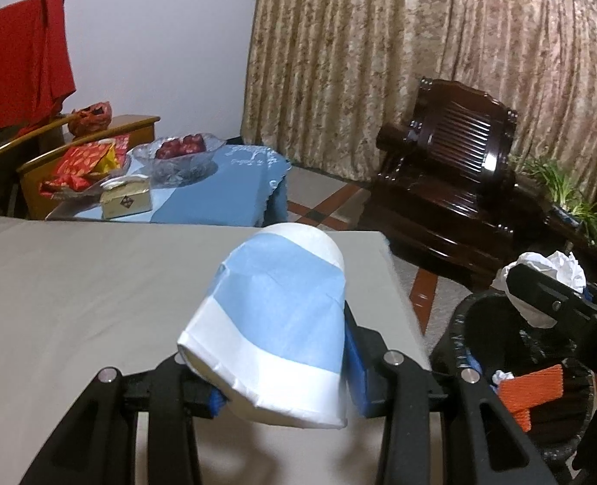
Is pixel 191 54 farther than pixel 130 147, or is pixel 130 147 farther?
pixel 191 54

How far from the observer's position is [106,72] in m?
1.04

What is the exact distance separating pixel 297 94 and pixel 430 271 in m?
1.72

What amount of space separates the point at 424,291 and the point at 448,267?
24.2 cm

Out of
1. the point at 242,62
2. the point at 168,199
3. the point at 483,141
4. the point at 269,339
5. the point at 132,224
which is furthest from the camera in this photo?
the point at 242,62

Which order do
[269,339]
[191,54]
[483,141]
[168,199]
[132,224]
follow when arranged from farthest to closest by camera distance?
[191,54]
[483,141]
[168,199]
[132,224]
[269,339]

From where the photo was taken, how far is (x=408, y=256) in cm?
131.7

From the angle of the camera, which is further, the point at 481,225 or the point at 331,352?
the point at 481,225

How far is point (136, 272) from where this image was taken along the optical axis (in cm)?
36.1

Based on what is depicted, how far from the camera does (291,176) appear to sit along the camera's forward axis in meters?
2.07

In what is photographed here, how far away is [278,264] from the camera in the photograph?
0.10 meters

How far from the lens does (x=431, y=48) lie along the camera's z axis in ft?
4.24

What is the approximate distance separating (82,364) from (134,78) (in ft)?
5.83

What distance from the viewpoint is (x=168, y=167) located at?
594 mm

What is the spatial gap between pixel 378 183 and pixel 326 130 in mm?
1054

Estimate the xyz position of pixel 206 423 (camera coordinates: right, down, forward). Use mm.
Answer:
(-89, 178, 206)

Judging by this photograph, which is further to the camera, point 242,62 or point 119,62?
point 242,62

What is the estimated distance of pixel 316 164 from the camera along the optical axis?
2.23 metres

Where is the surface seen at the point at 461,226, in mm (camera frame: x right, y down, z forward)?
(756, -76, 1072)

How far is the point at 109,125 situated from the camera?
103.1 cm

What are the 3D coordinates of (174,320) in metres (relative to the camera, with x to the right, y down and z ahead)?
(-0.158, 0.100, 0.304)

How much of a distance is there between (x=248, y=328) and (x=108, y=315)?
0.33 metres

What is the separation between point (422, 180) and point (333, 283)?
1.49 metres
